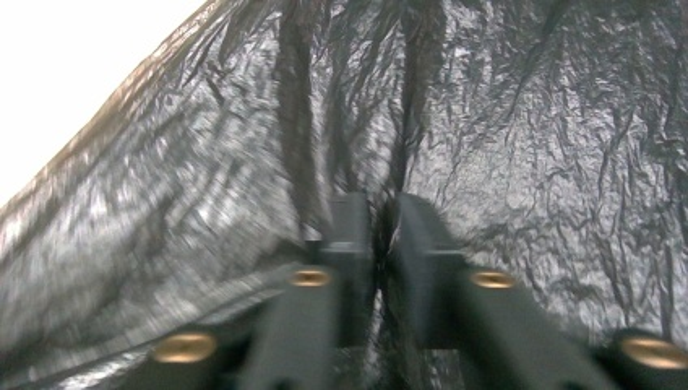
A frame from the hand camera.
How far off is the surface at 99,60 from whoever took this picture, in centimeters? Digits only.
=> 15.2
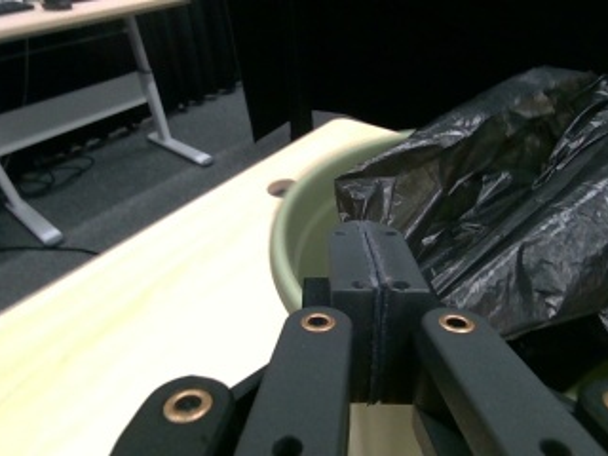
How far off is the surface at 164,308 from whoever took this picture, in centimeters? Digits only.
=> 44.9
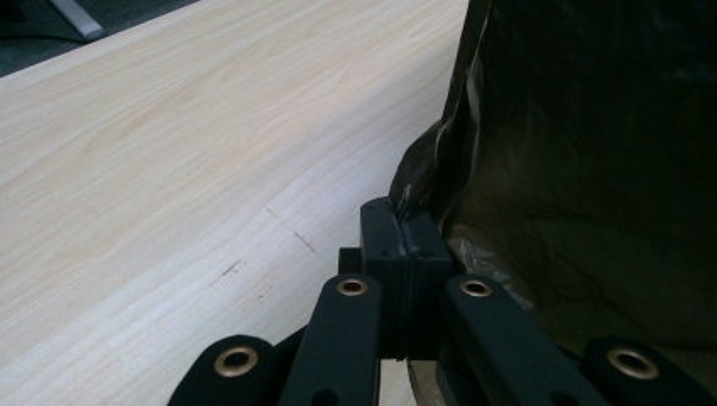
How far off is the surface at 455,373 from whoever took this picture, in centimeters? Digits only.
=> 7.3
